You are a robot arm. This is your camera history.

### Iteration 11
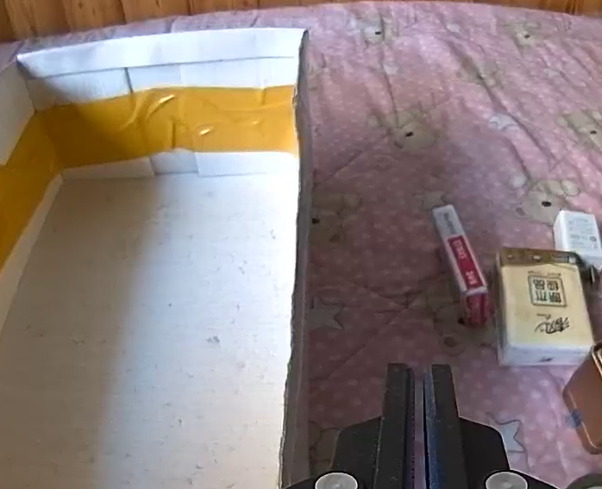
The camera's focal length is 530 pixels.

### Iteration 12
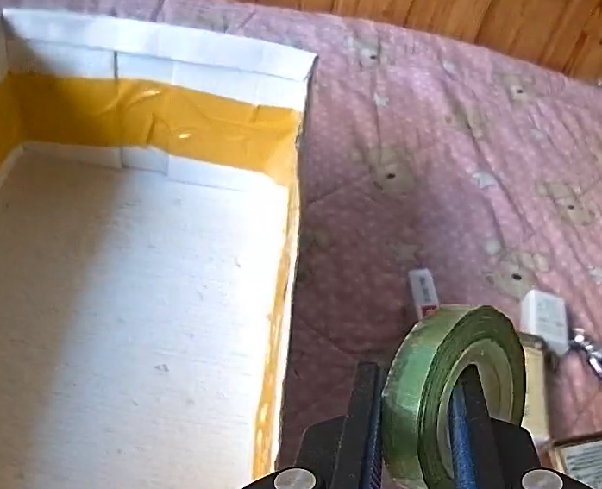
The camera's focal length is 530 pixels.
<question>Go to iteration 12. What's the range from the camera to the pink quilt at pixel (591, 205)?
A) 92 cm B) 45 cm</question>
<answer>B</answer>
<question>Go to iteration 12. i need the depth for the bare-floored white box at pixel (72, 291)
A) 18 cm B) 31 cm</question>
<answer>B</answer>
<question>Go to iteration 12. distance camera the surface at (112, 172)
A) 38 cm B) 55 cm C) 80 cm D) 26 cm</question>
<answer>A</answer>
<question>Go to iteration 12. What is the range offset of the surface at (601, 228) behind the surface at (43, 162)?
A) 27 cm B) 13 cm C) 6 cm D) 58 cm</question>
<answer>C</answer>
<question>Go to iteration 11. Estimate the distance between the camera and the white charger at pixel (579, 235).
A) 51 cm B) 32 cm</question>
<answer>B</answer>
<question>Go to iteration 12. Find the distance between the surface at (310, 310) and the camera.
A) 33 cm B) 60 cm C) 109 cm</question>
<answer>A</answer>
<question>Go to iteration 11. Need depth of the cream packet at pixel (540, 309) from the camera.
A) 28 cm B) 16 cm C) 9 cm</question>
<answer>A</answer>
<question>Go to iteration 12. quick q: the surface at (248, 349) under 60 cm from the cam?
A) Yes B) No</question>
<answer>A</answer>
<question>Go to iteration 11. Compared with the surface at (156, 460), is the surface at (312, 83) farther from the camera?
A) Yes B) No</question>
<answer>A</answer>
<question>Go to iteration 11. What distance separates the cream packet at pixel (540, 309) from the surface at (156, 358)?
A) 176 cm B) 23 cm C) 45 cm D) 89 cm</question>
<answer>B</answer>
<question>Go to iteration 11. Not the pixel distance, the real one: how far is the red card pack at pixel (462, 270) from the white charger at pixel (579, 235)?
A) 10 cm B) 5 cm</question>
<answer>A</answer>
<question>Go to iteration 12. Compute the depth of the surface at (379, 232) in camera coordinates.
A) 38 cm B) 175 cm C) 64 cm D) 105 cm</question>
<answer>A</answer>
